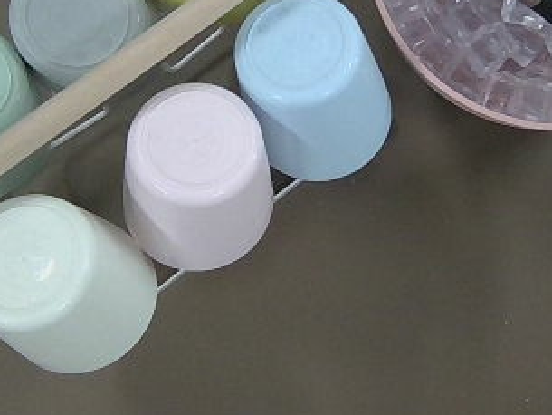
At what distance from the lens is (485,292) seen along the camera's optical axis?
1.654ft

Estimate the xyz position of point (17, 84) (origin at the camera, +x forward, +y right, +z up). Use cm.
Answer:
(36.9, -11.1, 5.3)

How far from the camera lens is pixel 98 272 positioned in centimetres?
36.0

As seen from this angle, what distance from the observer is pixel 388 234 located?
51.0 centimetres

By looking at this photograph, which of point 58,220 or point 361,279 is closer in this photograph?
point 58,220

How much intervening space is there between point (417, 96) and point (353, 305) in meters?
0.133

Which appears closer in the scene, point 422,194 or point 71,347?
point 71,347

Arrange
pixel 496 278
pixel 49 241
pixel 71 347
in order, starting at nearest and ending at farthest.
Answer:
pixel 49 241 → pixel 71 347 → pixel 496 278

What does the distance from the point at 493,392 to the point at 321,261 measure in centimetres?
12.6

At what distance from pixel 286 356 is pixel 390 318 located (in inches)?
2.55

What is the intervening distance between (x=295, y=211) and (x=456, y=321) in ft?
0.383

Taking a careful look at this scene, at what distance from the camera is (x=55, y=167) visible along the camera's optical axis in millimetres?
522

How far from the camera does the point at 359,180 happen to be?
1.687 ft

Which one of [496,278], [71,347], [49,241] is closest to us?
[49,241]

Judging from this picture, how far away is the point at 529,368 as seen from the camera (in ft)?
1.638

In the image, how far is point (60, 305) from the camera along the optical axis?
0.350m

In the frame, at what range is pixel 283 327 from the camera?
50.8cm

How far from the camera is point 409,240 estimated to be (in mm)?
509

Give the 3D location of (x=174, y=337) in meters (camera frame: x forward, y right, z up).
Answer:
(0.510, -0.059, -0.076)

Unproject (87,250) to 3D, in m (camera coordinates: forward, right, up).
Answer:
(0.354, -0.076, -0.017)

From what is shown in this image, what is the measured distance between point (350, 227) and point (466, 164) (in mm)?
82

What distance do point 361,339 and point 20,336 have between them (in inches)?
8.50

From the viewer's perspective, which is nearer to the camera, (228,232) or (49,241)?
(49,241)
